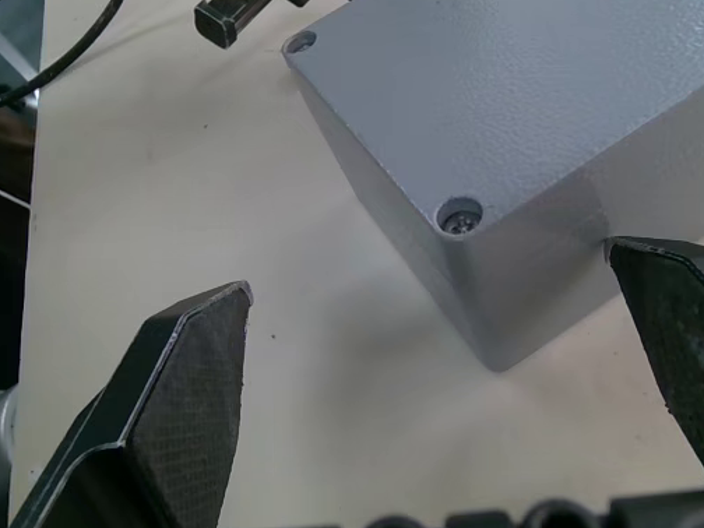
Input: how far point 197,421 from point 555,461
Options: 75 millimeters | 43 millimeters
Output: 75 millimeters
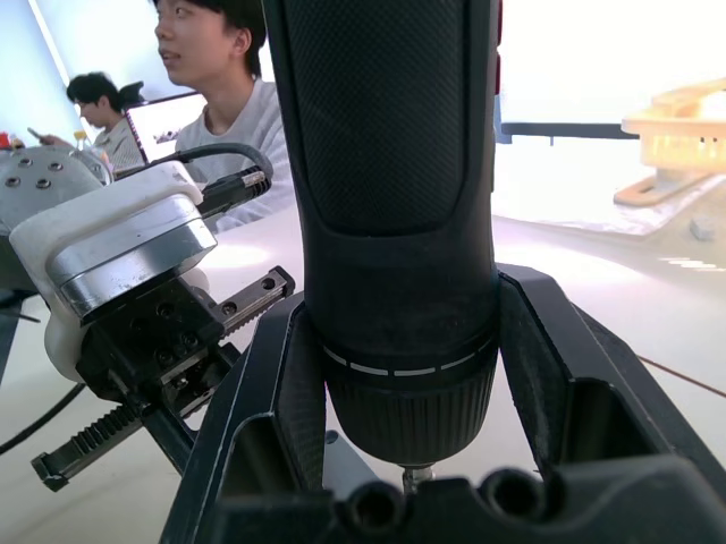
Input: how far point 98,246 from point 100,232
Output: 4 millimeters.
